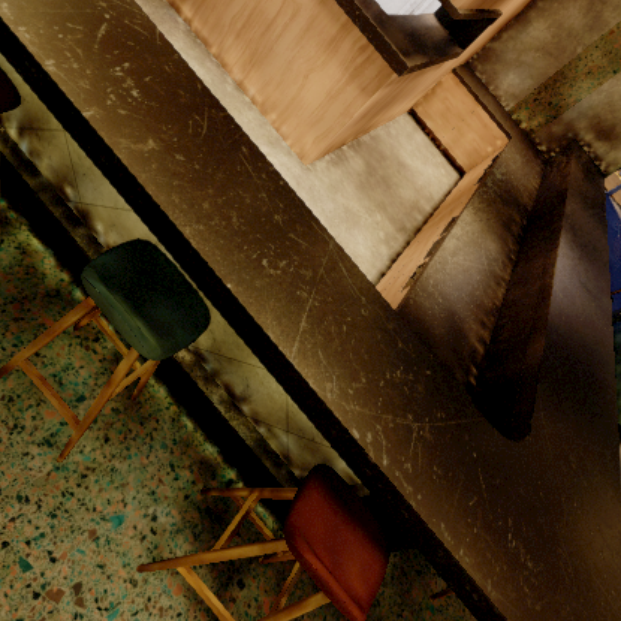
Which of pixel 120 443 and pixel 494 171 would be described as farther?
pixel 494 171

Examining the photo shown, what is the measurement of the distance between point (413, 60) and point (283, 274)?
2.99 m

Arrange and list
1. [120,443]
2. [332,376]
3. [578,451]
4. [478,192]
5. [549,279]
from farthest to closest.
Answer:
[478,192], [549,279], [578,451], [120,443], [332,376]

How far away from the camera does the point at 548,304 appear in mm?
3025

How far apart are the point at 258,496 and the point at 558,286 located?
7.98 feet

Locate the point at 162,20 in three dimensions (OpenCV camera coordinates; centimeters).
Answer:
(-130, -254, 399)

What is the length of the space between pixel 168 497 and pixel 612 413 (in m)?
2.38

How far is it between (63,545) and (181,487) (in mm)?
562

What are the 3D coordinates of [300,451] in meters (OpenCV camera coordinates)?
(-0.06, 0.67, 2.34)

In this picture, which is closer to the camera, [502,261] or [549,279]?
[549,279]

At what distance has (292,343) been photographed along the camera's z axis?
143 centimetres

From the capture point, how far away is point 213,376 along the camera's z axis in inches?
93.5

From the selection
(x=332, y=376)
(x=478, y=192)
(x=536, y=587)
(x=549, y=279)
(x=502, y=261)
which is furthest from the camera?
(x=478, y=192)

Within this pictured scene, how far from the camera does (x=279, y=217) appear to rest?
1.67m

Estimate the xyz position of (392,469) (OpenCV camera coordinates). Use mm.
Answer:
(234, 464, 1458)

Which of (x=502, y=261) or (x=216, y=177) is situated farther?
(x=502, y=261)

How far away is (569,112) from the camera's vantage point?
6.78 metres

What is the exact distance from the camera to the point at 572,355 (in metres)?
2.84

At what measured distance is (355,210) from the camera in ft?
15.0

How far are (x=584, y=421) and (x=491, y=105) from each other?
5.36m

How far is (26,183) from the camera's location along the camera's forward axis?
2.18 m

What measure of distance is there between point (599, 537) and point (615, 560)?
0.33 feet

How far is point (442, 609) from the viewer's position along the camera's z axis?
298 centimetres
